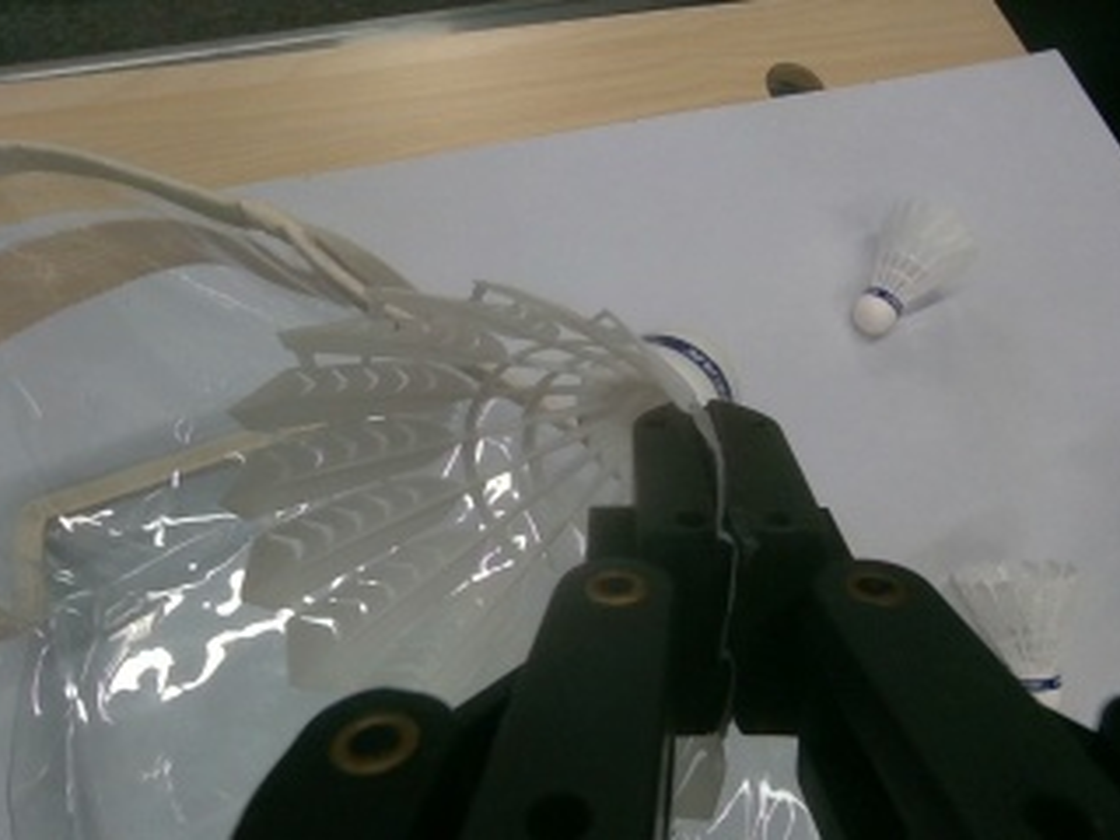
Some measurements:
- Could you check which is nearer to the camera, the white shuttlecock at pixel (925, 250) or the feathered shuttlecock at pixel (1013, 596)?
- The feathered shuttlecock
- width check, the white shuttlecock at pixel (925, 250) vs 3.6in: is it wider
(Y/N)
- N
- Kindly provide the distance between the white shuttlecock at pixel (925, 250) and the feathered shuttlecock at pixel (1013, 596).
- 8.1in
